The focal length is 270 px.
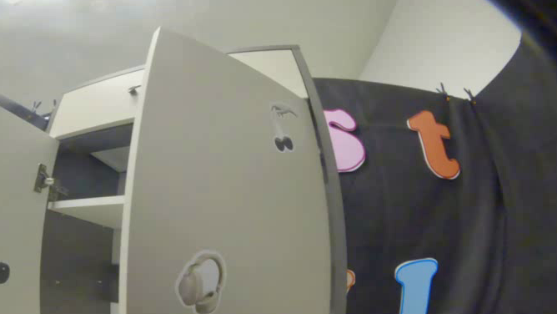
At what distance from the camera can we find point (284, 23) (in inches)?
67.73

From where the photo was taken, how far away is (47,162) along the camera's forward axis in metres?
0.366

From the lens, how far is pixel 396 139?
0.850 meters

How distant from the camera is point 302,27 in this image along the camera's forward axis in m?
1.766

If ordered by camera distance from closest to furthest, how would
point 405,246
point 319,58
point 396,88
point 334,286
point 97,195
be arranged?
point 334,286
point 97,195
point 405,246
point 396,88
point 319,58

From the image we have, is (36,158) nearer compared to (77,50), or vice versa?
(36,158)

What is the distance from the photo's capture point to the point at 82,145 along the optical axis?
1.490 ft

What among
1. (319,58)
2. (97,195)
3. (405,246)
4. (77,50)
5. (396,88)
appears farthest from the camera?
(319,58)

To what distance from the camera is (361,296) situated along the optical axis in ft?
2.146

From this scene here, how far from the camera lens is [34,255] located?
0.286 metres

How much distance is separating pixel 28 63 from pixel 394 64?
238.3cm

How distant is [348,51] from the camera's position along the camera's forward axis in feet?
6.636

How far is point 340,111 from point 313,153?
580 millimetres

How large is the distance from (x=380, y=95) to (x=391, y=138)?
0.656 feet

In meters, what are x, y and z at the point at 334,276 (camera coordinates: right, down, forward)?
(0.079, 0.160, 0.303)

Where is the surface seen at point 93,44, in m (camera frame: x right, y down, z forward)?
(-1.116, -0.968, 1.381)

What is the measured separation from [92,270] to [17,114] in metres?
0.715

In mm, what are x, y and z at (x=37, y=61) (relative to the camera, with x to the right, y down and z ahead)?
(-1421, -861, 1138)

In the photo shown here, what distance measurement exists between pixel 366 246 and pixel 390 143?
1.239 ft

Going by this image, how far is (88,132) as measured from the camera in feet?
1.361

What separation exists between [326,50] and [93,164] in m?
1.969

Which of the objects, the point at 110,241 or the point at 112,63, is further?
the point at 112,63

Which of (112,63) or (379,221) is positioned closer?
(379,221)
